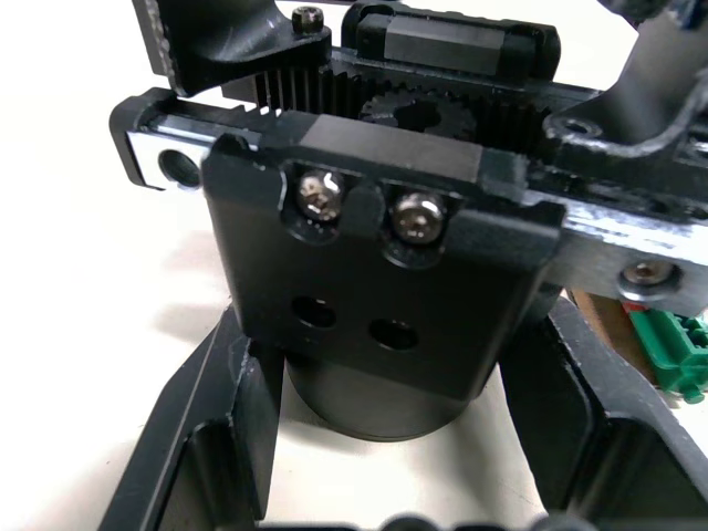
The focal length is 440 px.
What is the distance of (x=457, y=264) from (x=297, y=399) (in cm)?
5.6

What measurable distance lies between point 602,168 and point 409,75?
3.2cm

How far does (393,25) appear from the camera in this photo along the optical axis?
68 millimetres

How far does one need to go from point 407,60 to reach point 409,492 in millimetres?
78

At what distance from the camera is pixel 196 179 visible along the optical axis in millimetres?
68

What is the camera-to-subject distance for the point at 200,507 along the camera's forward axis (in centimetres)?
6.0

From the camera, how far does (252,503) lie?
66 millimetres

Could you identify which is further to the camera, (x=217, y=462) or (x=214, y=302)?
(x=214, y=302)

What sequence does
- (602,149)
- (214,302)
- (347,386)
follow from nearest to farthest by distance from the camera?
(602,149), (347,386), (214,302)

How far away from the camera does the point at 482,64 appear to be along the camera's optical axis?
0.068 m

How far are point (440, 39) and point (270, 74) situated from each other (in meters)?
0.028

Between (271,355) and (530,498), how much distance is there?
0.187 ft

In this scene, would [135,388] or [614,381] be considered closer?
[614,381]

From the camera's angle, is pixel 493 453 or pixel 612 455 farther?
pixel 493 453

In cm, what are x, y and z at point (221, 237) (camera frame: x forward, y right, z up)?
(5.5, -1.7, 0.3)

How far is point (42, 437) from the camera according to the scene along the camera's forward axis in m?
0.086

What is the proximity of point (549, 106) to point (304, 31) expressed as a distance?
4.0 cm

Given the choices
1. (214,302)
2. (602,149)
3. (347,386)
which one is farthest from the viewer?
(214,302)

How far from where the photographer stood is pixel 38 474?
3.23 inches

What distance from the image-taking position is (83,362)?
3.82 inches

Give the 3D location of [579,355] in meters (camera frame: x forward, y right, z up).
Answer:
(0.063, 0.033, -0.013)

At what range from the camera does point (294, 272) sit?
0.181 feet

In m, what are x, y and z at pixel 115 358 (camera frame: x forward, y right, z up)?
(0.098, -0.054, -0.021)
